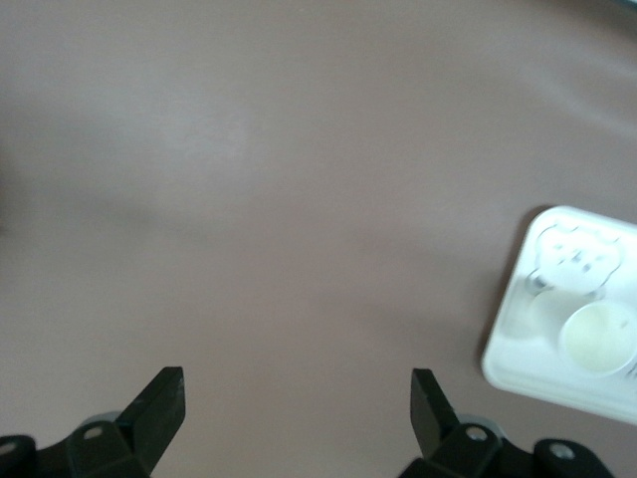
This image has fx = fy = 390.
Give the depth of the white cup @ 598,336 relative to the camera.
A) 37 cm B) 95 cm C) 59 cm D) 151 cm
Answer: A
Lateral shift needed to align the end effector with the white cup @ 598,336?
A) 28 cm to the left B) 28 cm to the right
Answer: B
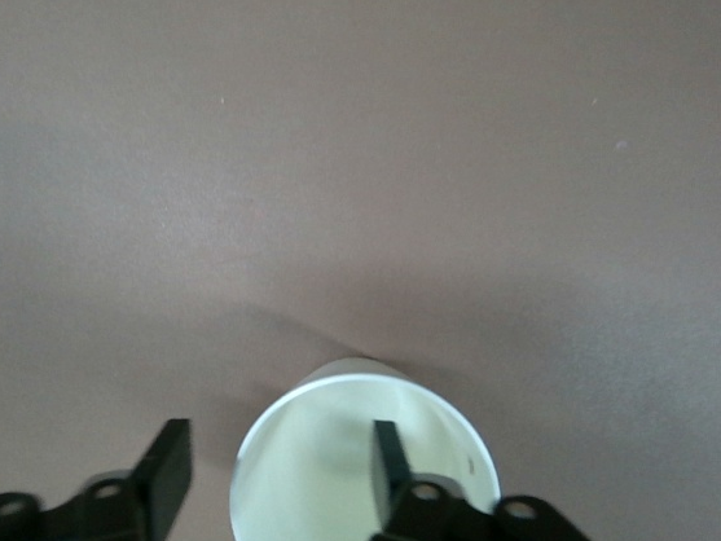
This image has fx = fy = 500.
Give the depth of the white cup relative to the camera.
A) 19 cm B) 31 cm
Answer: A
